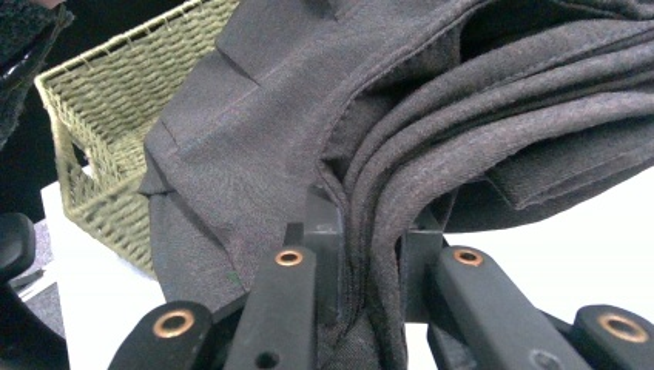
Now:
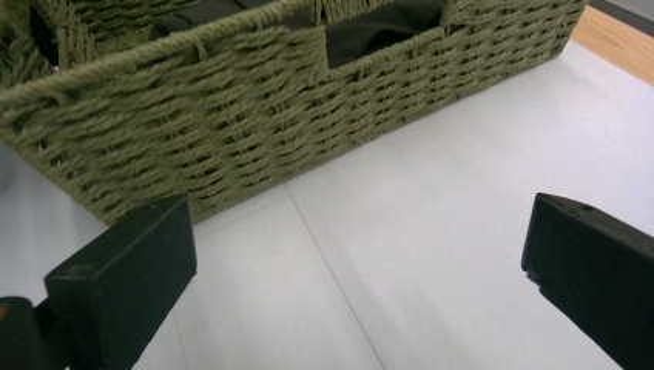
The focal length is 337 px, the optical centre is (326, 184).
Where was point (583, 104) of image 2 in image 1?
hidden
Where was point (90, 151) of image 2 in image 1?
[125, 225]
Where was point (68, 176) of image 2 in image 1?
[115, 242]
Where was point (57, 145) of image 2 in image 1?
[108, 225]
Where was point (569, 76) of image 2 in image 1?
hidden
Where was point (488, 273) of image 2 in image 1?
hidden
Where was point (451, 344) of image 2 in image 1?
hidden
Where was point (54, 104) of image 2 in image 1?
[105, 204]
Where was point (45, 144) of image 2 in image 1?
[102, 226]
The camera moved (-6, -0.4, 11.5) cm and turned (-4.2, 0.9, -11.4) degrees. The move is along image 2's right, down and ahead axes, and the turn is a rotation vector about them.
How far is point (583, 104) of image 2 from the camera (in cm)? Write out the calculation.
Match in image 1: hidden, so can't triangulate
Depth ~ 26.7 cm
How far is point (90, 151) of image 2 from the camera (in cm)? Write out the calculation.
Match in image 1: (125, 225)
Lens distortion: small
Without the rotation = (125, 225) rotated by (4.2, -0.9, 11.4) degrees = (116, 159)
Disparity in x = 116 - 90 = 26 px
Pixels from centre = 116 - 326 = -210 px
Depth = (focal length * move right - pixels from centre * move ahead) / disparity = (337 * (-6) - (-210) * 11.5) / 26 = (-2022 - (-2415)) / 26 = 393 / 26 = 15.1 cm
